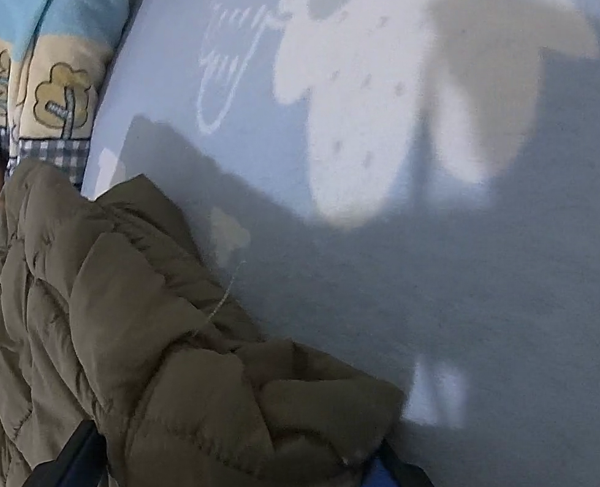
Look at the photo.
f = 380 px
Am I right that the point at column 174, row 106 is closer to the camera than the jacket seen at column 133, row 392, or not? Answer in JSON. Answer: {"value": false}
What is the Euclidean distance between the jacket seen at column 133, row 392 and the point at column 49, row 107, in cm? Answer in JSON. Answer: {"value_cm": 41.8}
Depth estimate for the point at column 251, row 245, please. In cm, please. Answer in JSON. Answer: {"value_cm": 13.3}
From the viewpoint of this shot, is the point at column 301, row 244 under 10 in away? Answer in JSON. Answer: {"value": true}
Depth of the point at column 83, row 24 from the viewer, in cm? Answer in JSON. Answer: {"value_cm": 33.3}
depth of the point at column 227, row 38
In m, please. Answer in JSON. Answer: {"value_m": 0.182}
